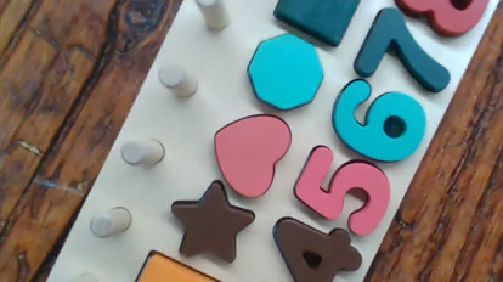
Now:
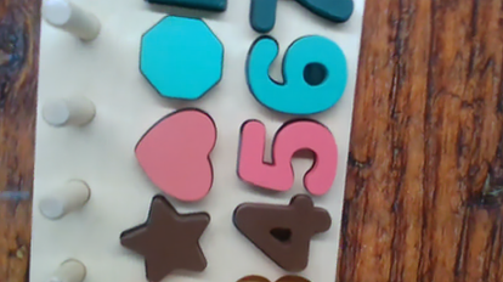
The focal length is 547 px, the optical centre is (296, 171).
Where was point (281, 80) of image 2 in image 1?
[362, 122]
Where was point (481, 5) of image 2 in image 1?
out of view
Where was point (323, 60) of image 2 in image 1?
[406, 118]
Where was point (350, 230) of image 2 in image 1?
[373, 281]
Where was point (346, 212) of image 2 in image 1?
[376, 262]
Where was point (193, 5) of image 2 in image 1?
[312, 33]
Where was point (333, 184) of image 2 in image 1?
[374, 231]
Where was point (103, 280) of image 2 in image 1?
[142, 237]
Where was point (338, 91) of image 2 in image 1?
[408, 150]
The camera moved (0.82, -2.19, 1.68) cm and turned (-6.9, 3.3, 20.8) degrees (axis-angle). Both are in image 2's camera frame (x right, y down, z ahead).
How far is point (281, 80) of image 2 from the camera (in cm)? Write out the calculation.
Same point in image 1: (362, 122)
Lens distortion: small
With the camera's turn undone = (362, 122) rotated by (6.9, -3.3, -20.8) degrees = (298, 41)
Disparity in y = 41 − 80 = -39 px
Pixels from centre = 41 − 171 = -130 px
Depth = (focal length × move down − pixels from centre × move ahead) ÷ disparity = (547 × (-2.19) − (-130) × 1.68) ÷ (-39) = (-1197.93 − (-218.4)) ÷ (-39) = -979.53 ÷ (-39) = 25.1 cm
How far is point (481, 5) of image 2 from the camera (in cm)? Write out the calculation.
Same point in image 1: out of view, so can't triangulate
Estimated depth ≈ 27.8 cm
